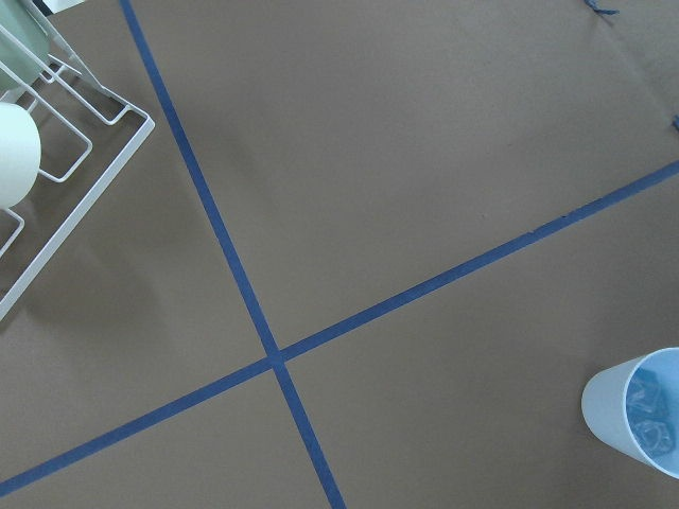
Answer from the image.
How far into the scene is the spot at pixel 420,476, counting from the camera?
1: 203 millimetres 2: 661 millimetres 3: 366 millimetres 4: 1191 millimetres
3
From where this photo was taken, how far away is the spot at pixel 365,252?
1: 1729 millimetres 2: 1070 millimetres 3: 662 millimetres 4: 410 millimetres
4
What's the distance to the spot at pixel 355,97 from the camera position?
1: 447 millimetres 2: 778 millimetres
1
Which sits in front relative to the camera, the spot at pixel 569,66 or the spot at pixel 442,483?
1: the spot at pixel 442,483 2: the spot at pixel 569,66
1
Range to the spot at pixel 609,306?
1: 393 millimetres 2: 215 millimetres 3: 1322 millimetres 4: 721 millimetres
1
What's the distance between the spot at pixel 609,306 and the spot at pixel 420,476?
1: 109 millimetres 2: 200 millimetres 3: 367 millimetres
2
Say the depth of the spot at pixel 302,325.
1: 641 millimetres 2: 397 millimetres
2
